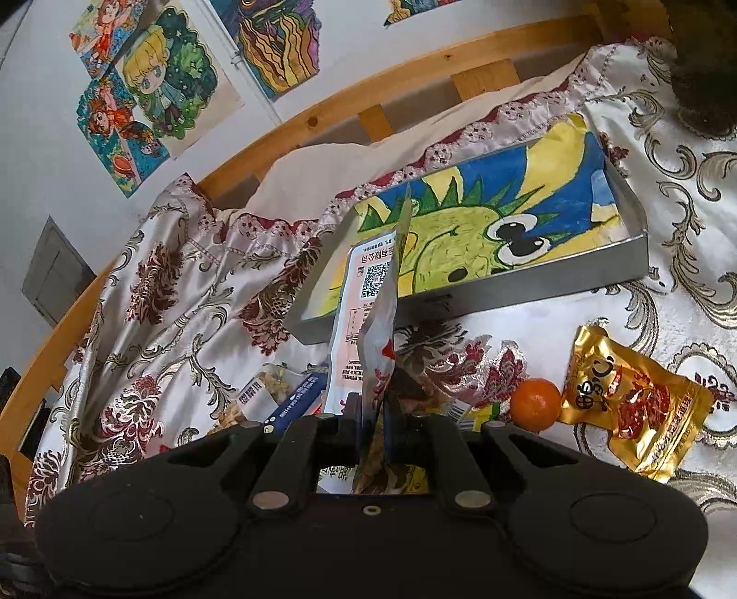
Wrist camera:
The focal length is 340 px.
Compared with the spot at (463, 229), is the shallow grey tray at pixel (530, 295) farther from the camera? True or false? false
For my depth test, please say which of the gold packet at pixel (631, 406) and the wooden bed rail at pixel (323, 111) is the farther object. Looking at the gold packet at pixel (631, 406) and the wooden bed rail at pixel (323, 111), the one further back is the wooden bed rail.
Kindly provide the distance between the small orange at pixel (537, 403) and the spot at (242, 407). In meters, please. The distance from the small orange at pixel (537, 403) to the spot at (242, 407) is 0.240 m.
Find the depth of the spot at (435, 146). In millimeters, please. Seen from the camera, the spot at (435, 146) lies at a depth of 460 mm.
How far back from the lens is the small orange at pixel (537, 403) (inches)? The camera is separated from the small orange at pixel (537, 403) by 7.1 in.
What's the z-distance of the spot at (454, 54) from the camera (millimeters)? The spot at (454, 54) is at a depth of 440 mm.
